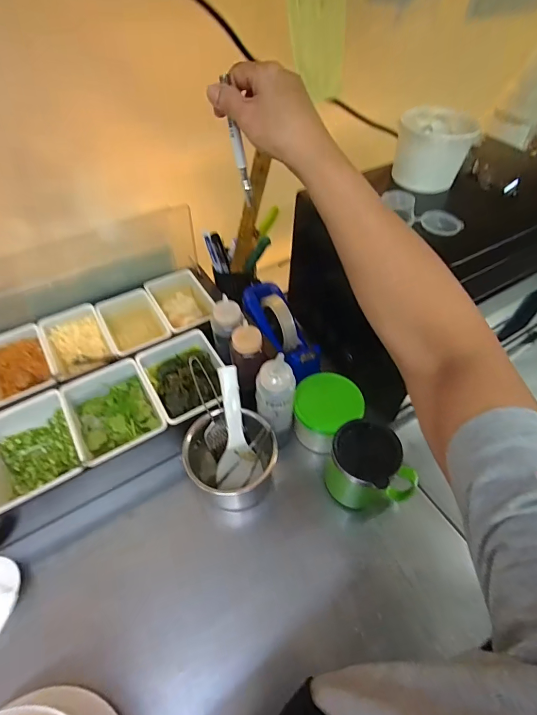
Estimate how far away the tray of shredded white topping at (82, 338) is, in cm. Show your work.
Edge pixels: (63, 311), (89, 371)
Physical size ≈ 10.7 cm
Size in the image = sqrt((89 - 63)^2 + (371 - 311)^2) = 65 px
Focal length ≈ 380 px
Depth = focal length * physical size / size in the image = 380 * 10.7 / 65 = 62.6 cm
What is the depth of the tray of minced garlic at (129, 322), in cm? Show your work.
Edge pixels: (106, 334), (160, 310)
Physical size ≈ 10.1 cm
Size in the image = sqrt((160 - 106)^2 + (334 - 310)^2) = 59 px
Depth = focal length * physical size / size in the image = 380 * 10.1 / 59 = 65.1 cm
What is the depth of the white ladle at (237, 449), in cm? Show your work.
Edge pixels: (235, 366), (232, 490)
Physical size ≈ 16.8 cm
Size in the image = sqrt((235 - 232)^2 + (490 - 366)^2) = 124 px
Depth = focal length * physical size / size in the image = 380 * 16.8 / 124 = 51.5 cm
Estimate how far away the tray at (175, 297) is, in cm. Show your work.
Edge pixels: (166, 275), (199, 325)
Physical size ≈ 10.9 cm
Size in the image = sqrt((199 - 166)^2 + (325 - 275)^2) = 60 px
Depth = focal length * physical size / size in the image = 380 * 10.9 / 60 = 69.0 cm
